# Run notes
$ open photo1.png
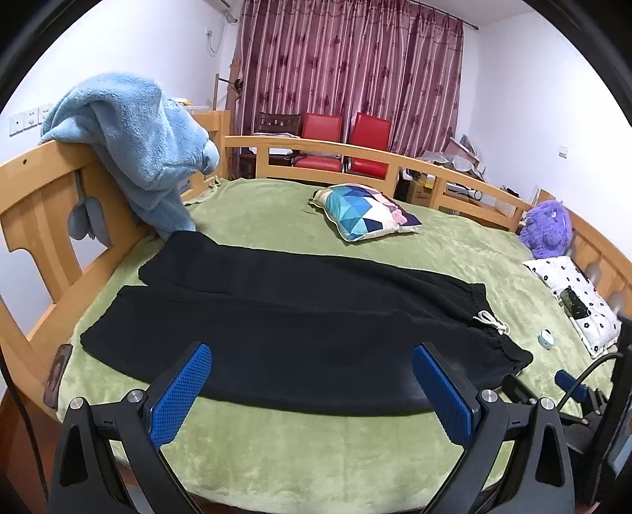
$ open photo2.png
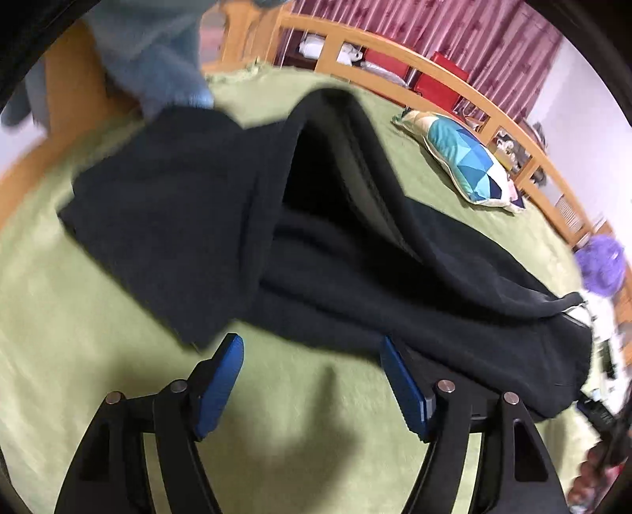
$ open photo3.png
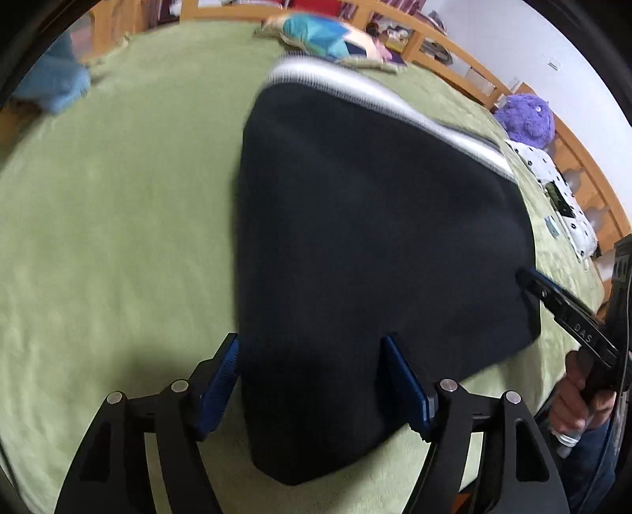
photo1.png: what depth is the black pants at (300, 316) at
It's about 448 mm away.

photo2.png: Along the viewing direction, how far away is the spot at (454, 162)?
Its depth is about 396 mm.

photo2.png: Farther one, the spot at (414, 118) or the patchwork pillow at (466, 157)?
The farther one is the spot at (414, 118).

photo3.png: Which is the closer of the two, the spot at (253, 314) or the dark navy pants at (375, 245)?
The spot at (253, 314) is closest.

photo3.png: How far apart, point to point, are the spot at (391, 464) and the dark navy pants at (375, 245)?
Estimated: 133 mm.

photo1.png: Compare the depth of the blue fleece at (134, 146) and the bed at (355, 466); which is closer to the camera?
Closer: the bed

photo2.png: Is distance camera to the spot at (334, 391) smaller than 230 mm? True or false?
True.

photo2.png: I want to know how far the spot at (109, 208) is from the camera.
157 mm, roughly.

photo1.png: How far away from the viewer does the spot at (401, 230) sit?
I'd say 846 mm.

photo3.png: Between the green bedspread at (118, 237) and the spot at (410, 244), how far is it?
188 mm

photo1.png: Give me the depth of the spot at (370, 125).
That's 1897 mm.

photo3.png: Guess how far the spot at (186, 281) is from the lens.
124 mm, roughly.

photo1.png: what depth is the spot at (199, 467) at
Its depth is about 218 mm.

